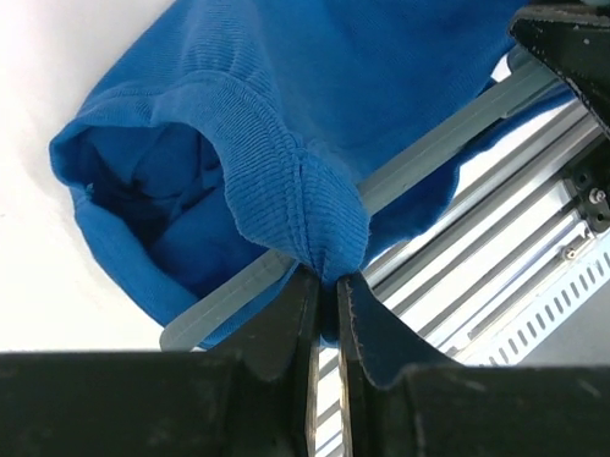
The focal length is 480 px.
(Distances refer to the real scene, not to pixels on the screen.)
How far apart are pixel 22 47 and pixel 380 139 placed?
7.90 inches

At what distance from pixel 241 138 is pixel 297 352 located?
8.8 centimetres

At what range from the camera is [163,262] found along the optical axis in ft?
0.869

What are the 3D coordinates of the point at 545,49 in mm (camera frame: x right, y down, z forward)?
(83, -62, 157)

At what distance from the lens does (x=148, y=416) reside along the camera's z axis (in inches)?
1.28

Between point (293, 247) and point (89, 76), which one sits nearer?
point (293, 247)

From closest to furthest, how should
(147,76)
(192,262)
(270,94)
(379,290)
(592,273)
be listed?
(270,94) → (147,76) → (192,262) → (379,290) → (592,273)

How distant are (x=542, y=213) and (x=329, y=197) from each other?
12.55 inches

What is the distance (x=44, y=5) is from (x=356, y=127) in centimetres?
18.3

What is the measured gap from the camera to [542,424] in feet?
0.101

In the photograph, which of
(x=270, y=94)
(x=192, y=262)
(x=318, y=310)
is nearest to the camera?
(x=318, y=310)

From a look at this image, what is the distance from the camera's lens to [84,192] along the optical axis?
25.9 cm

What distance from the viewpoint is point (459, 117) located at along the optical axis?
0.542 feet

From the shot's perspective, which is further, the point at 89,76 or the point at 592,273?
the point at 592,273

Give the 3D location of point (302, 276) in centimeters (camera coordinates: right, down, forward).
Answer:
(-0.1, 1.2, 12.3)

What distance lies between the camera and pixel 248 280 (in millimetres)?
160

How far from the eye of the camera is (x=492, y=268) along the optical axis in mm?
382

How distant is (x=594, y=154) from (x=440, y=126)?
0.944ft

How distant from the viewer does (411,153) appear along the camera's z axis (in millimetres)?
165

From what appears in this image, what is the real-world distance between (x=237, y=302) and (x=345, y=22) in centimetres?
16.5

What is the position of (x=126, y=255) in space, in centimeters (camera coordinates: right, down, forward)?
(-9.2, 1.4, 25.1)

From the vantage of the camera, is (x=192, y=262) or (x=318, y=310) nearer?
(x=318, y=310)

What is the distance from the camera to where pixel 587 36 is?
14.0cm
